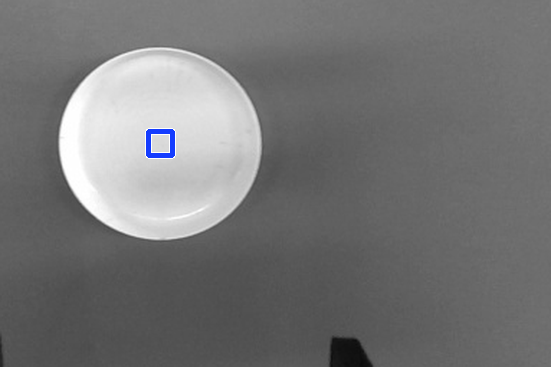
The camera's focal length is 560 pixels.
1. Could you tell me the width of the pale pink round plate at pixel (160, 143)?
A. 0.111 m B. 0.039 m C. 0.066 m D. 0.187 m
D.
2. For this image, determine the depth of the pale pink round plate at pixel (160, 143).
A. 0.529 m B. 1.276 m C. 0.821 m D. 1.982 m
A.
